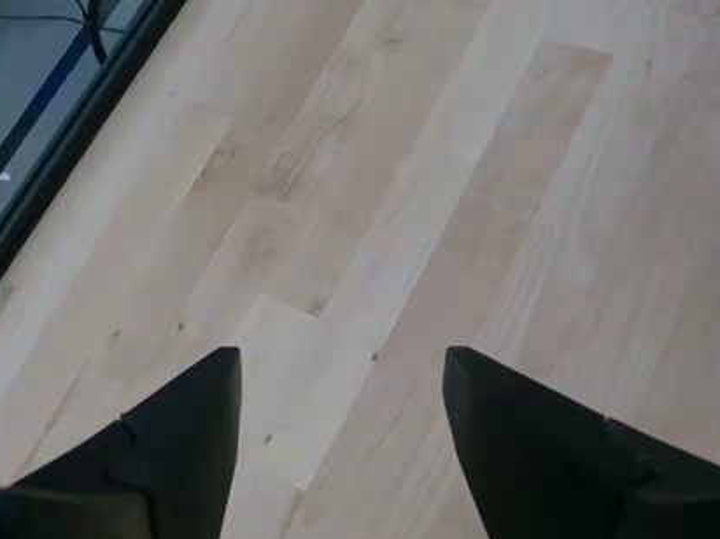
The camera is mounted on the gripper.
Prompt: how much farther is the point at column 23, row 167 compared to the point at column 507, row 475
Roughly is fine. Use a full sentence.
Response: The front-to-back separation from the point at column 507, row 475 back to the point at column 23, row 167 is 148 centimetres.

Prompt: Which object lies further away from the lens, the point at column 204, row 452 or the point at column 233, row 210? Use a full sentence.
Response: Between the point at column 204, row 452 and the point at column 233, row 210, the greater distance from the camera belongs to the point at column 233, row 210.

Prompt: Compute the depth of the point at column 652, row 452 in camera coordinates. Roughly is fine. Use a full sentence.
Response: The estimated depth of the point at column 652, row 452 from the camera is 7 centimetres.

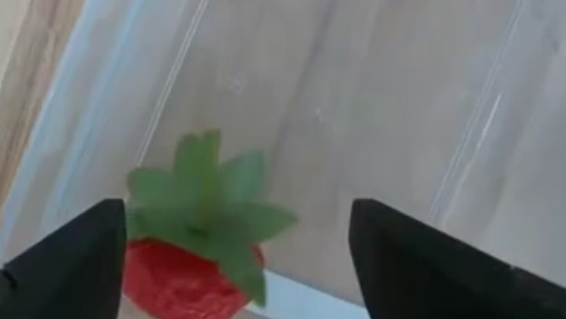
Prompt: Compute the depth of the point at column 224, row 156 in camera coordinates. Roughly is fine. Use a full sentence.
Response: The estimated depth of the point at column 224, row 156 from the camera is 14 centimetres.

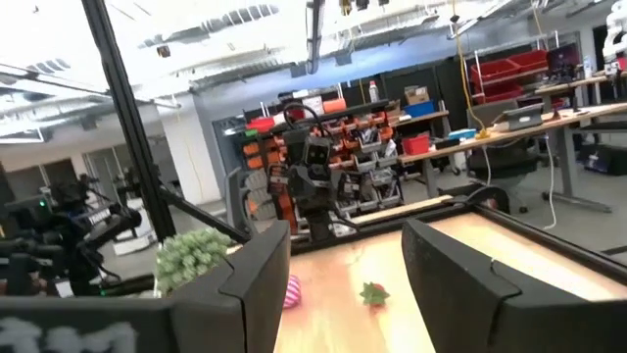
Prompt: Compute the depth of the point at column 189, row 134 in camera coordinates. Roughly is fine. Use a full sentence.
Response: The estimated depth of the point at column 189, row 134 from the camera is 528 centimetres.

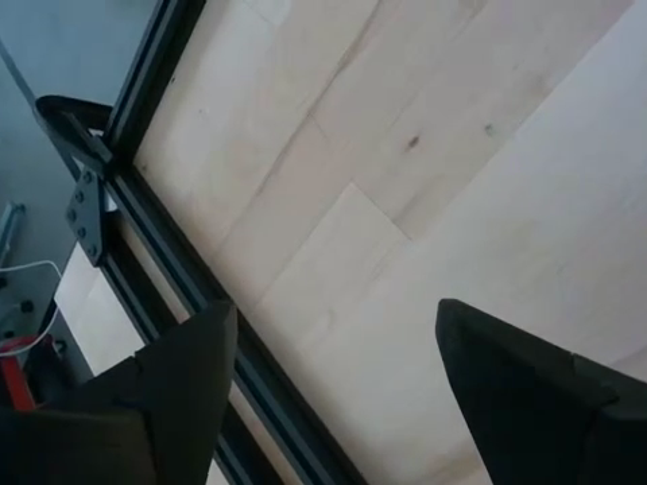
Prompt: Compute the depth of the point at column 318, row 62 in camera coordinates. Roughly is fine. Use a full sentence.
Response: The estimated depth of the point at column 318, row 62 from the camera is 24 centimetres.

